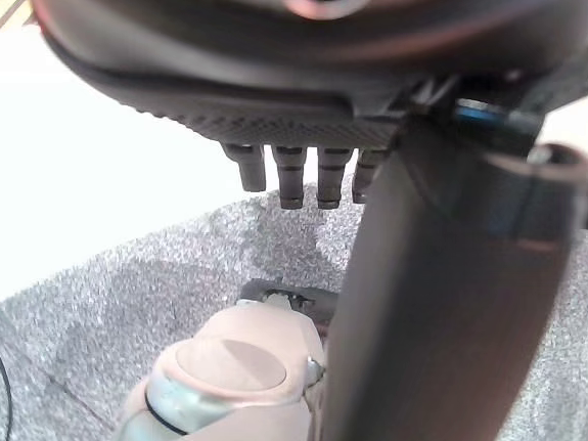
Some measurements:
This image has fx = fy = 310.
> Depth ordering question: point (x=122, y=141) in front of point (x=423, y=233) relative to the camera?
no
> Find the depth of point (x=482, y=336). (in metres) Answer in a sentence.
The distance between the lens and point (x=482, y=336) is 0.062 m.
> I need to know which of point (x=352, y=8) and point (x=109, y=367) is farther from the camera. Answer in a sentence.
Measured from the camera, the farther of point (x=352, y=8) and point (x=109, y=367) is point (x=109, y=367).
